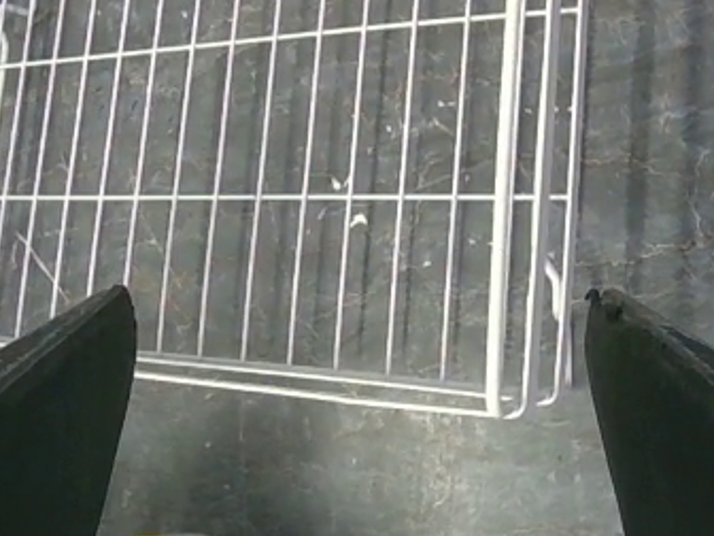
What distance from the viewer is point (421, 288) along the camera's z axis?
430 millimetres

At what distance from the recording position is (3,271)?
1.847ft

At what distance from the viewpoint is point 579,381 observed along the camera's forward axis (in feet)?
1.286

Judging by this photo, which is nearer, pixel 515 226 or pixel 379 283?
pixel 515 226

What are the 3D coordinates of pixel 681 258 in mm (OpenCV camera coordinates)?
(148, -5, 376)

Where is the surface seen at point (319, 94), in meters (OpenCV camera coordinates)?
(-0.021, -0.098, 0.467)

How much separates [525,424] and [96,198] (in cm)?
30.2

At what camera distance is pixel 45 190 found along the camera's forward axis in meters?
0.552

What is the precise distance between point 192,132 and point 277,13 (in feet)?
0.291

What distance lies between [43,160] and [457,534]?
14.17 inches

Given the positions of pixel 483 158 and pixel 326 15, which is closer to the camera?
pixel 483 158

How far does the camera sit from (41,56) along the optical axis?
56.6 cm

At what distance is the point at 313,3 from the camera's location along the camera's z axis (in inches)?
18.65

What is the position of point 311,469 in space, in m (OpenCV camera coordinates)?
(-0.024, 0.107, 0.449)

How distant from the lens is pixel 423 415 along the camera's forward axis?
424 mm

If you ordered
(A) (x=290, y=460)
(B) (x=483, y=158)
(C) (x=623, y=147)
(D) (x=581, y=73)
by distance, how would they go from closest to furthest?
(D) (x=581, y=73) < (C) (x=623, y=147) < (B) (x=483, y=158) < (A) (x=290, y=460)

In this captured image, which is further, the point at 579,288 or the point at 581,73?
the point at 579,288

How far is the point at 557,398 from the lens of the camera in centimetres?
39.4

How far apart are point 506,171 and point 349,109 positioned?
0.178 metres

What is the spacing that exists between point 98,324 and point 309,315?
328 mm

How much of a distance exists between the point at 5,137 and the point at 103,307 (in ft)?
1.627

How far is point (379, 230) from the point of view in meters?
0.444

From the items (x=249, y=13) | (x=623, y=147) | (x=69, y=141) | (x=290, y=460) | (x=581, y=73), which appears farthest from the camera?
(x=69, y=141)
